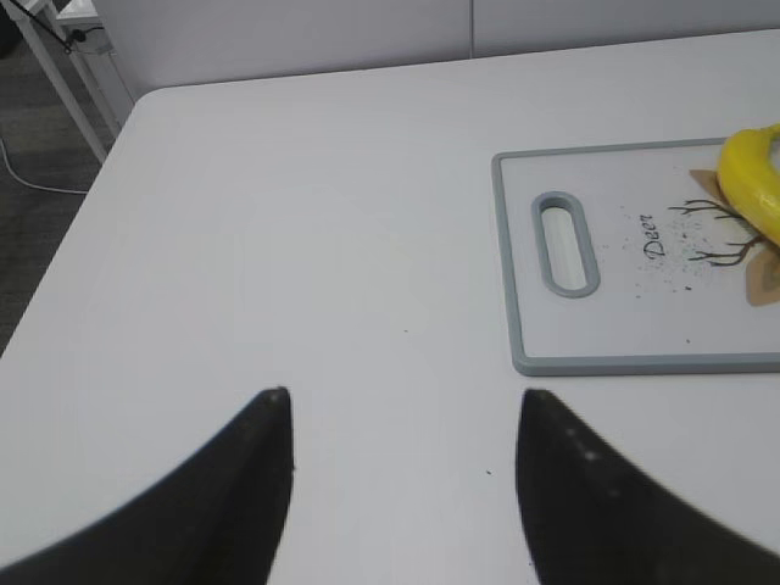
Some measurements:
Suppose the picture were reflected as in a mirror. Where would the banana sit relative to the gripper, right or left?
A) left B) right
A
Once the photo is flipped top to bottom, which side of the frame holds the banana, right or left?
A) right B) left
A
